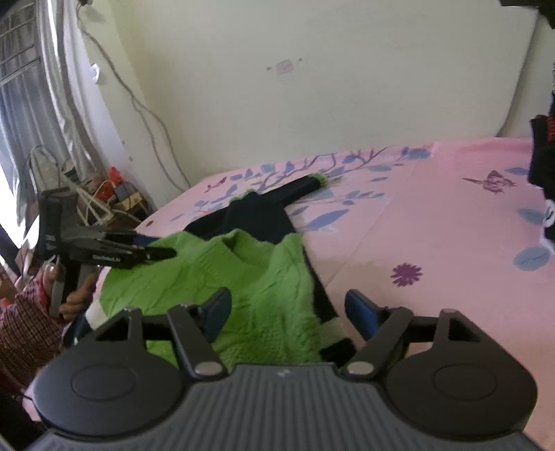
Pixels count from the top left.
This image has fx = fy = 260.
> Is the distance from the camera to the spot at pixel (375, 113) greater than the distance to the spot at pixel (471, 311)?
yes
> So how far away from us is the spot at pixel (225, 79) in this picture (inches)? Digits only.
21.0
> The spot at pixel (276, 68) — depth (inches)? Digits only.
18.1
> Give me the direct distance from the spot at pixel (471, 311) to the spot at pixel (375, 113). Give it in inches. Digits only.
15.5
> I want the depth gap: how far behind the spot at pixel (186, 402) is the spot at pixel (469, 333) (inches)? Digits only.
1.0
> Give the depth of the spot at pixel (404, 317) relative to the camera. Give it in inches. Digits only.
3.3
